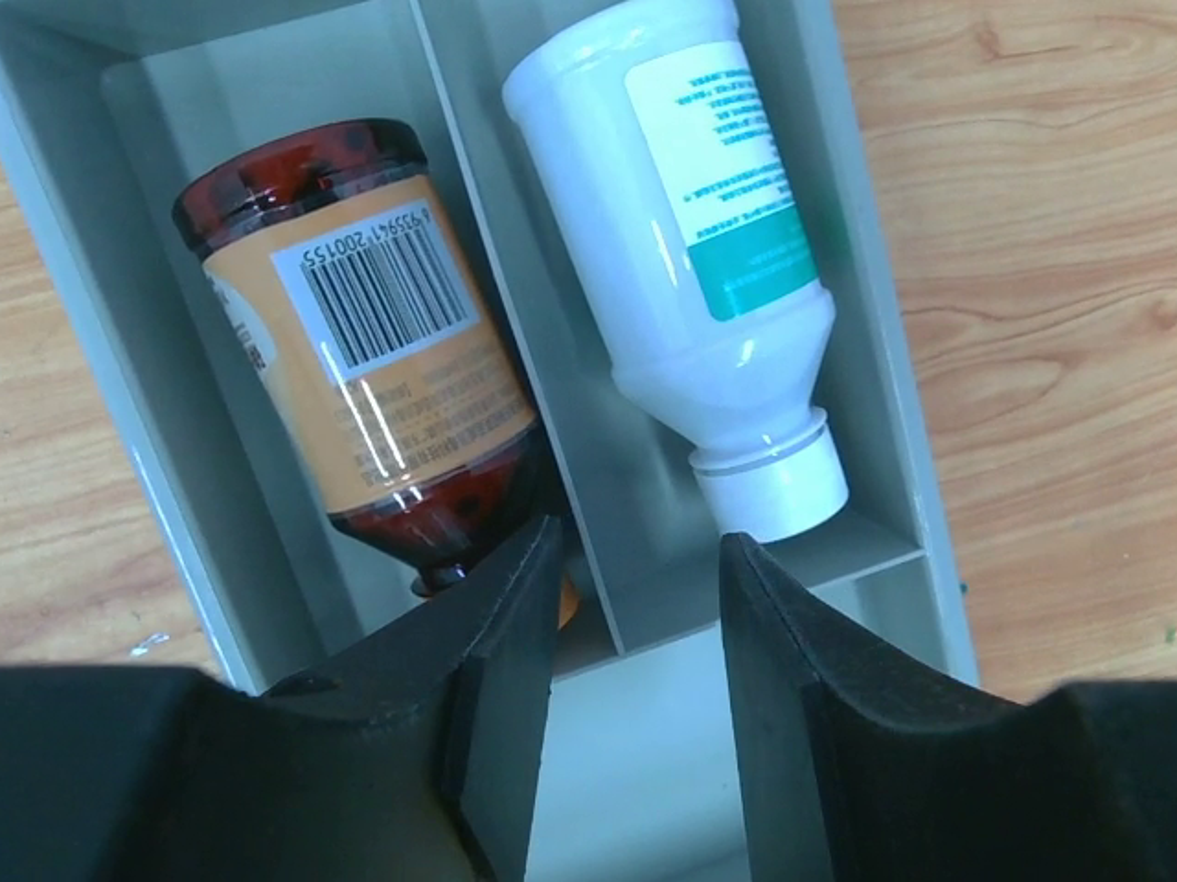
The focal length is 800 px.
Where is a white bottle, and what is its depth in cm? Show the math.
Position in the image: (635, 105)
Opposite edges: (592, 307), (803, 237)
Size in the image = sqrt((803 - 592)**2 + (307 - 237)**2) = 222 px
Physical size ~ 4.0 cm
Distance = focal length * physical size / size in the image = 800 * 4.0 / 222 = 14.4 cm
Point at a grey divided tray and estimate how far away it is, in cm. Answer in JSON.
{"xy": [131, 90], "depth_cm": 15.8}
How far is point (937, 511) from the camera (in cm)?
16.2
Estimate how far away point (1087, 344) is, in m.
0.200
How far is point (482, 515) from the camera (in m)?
0.141
